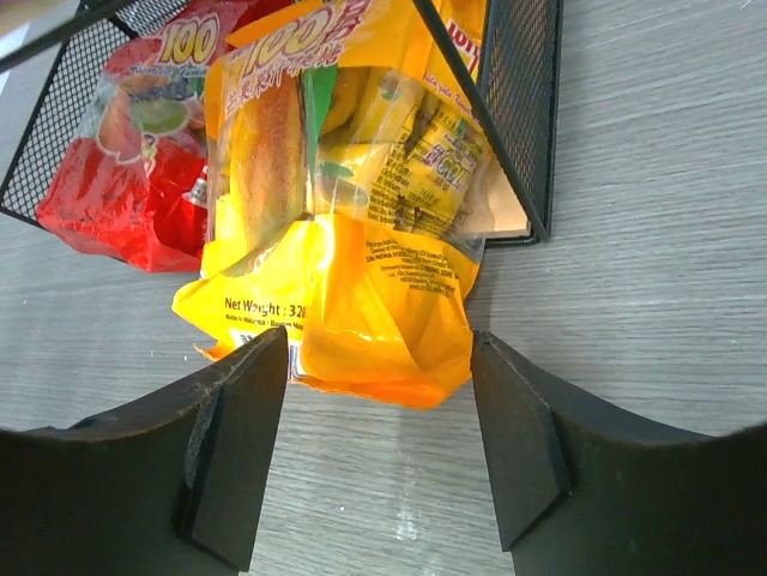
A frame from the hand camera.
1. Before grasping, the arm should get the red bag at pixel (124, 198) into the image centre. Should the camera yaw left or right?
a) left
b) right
a) left
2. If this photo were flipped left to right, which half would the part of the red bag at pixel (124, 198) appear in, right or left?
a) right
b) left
a) right
